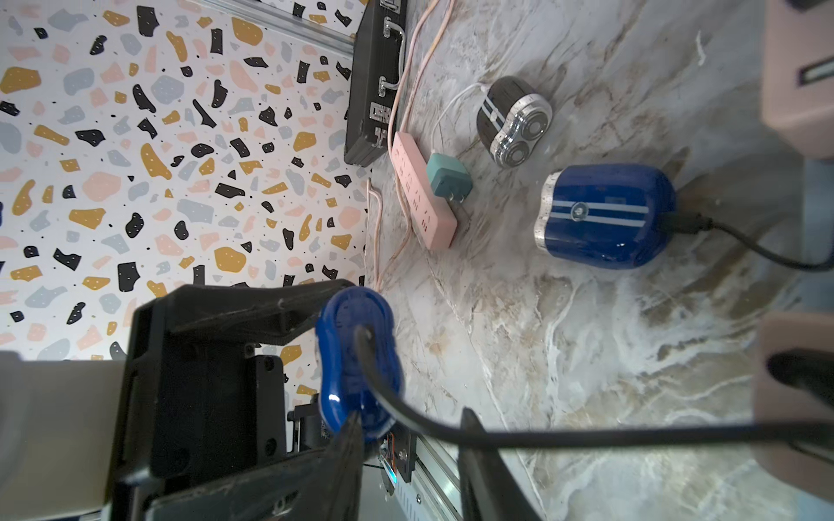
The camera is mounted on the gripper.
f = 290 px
The sideways direction that takes the gripper toward the pink power strip is right.
To come in line with the gripper, the teal adapter has to travel across the image to the left.
